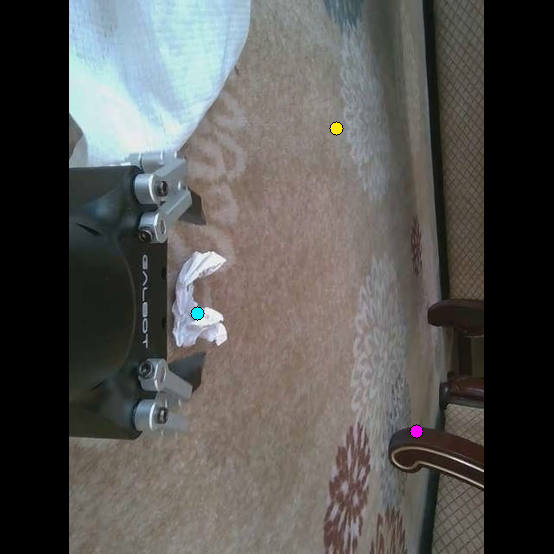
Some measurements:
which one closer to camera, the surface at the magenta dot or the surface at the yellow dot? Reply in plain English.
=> Measured from the camera, the closer of the surface at the magenta dot and the surface at the yellow dot is the surface at the yellow dot.
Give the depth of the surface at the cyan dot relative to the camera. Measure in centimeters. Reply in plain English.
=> Seen from the camera, the surface at the cyan dot lies at a depth of 23.8 centimeters.
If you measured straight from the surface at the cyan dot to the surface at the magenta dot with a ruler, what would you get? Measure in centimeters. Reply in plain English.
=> Going straight from the surface at the cyan dot to the surface at the magenta dot covers 71.5 centimeters.
